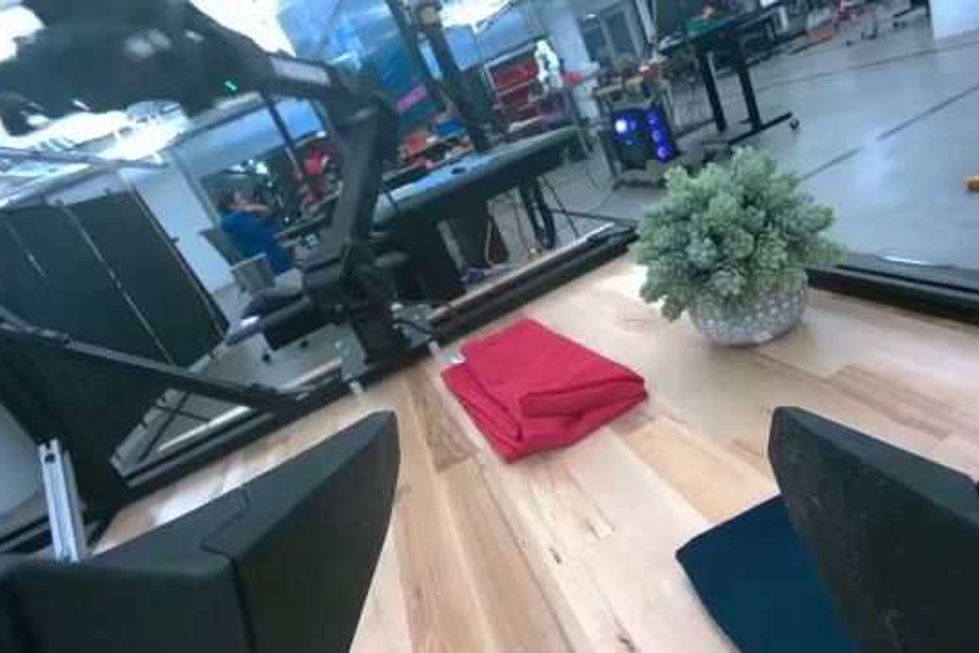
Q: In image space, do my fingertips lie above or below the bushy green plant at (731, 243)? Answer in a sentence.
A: The fingertips appear below the bushy green plant at (731, 243) in the photo.
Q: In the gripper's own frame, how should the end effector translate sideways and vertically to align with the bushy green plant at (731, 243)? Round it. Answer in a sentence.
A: It's 13cm right and 3cm down in the gripper's frame.
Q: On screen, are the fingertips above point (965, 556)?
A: Yes.
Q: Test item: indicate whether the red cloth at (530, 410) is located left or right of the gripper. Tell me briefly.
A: Left, no doubt.
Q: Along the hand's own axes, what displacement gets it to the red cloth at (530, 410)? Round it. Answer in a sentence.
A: In the gripper's own frame, the offset from the fingertips to the red cloth at (530, 410) is 1cm left, 17cm down and 31cm forward.
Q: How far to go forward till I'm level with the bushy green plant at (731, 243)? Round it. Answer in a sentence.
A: I'd say 30cm.
